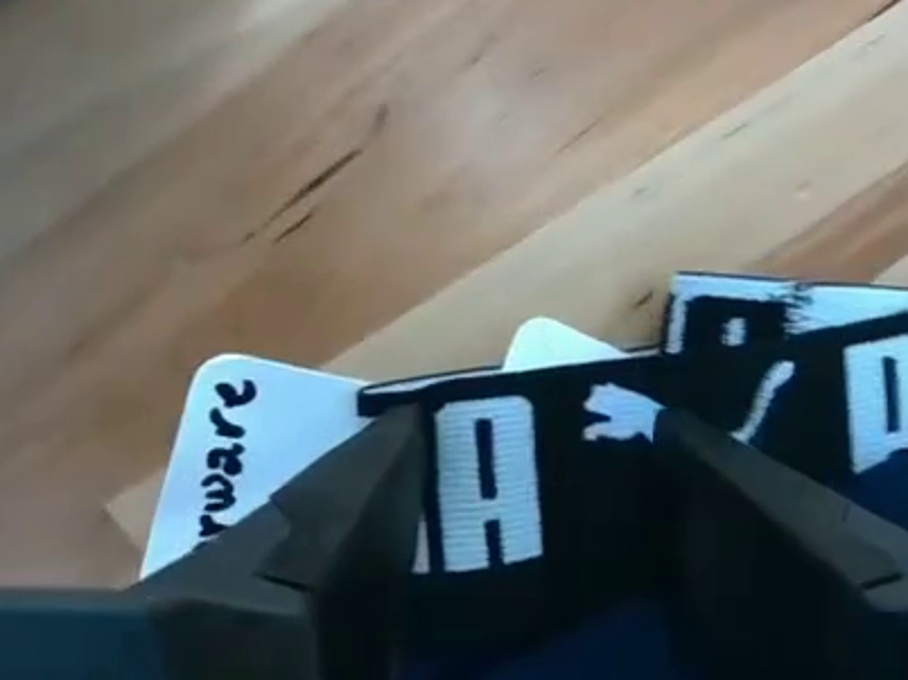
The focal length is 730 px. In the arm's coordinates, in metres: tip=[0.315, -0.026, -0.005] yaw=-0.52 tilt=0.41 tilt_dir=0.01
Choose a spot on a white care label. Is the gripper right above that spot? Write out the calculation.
White care label: at (236, 461)
Spot straight below the gripper: (545, 448)
Offset right in the picture ≈ -0.044 m
Offset up in the picture ≈ 0.002 m
Picture right, in the arm's axes = (cos(yaw), sin(yaw)) = (cos(-0.52), sin(-0.52)) = (0.868, -0.497)
Picture up, in the arm's axes = (-sin(yaw), cos(yaw)) = (0.497, 0.868)
Move = offset right × picture right + offset up × picture up = -0.044 × (0.868, -0.497) + 0.002 × (0.497, 0.868) = (-0.037, 0.024) m
Goal = tip + move = (0.315, -0.026) + (-0.037, 0.024) = (0.278, -0.002) m
Distance to move = √((-0.037)² + 0.024²) = 0.044 m
Lined up (within 0.02 m)? 0.044 ≥ 0.02, so no
